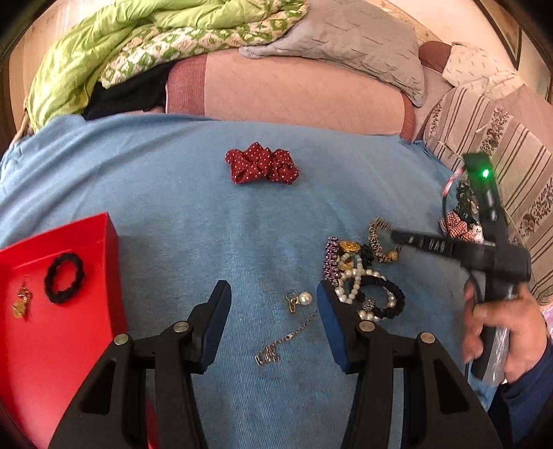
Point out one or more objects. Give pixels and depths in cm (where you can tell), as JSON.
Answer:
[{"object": "red box", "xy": [62, 311]}, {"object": "black hair tie", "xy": [64, 278]}, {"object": "thin chain", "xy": [283, 340]}, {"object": "pearl earring", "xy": [300, 298], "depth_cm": 17.9}, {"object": "gold earring", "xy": [22, 302]}, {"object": "green quilt", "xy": [138, 45]}]

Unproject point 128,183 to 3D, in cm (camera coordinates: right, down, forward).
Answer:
(-20.1, -6.5, 23.6)

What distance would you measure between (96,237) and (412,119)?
2.939 feet

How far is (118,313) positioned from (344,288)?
20.3 cm

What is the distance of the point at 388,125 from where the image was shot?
1.829ft

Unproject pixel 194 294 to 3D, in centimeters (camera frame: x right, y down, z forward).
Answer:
(-6.9, 5.5, 16.6)

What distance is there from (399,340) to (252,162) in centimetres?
26.4

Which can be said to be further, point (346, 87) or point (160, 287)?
point (346, 87)

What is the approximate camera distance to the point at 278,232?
0.231 meters

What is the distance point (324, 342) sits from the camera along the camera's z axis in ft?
0.515

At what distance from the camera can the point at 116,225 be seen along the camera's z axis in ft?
0.627

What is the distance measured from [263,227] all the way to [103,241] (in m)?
0.179

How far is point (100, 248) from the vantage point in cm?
16.3

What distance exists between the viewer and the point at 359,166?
1.249 ft

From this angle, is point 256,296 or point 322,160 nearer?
point 256,296

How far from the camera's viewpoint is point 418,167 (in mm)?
464

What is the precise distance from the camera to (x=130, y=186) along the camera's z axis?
9.17 inches

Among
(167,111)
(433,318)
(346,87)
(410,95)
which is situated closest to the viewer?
(433,318)
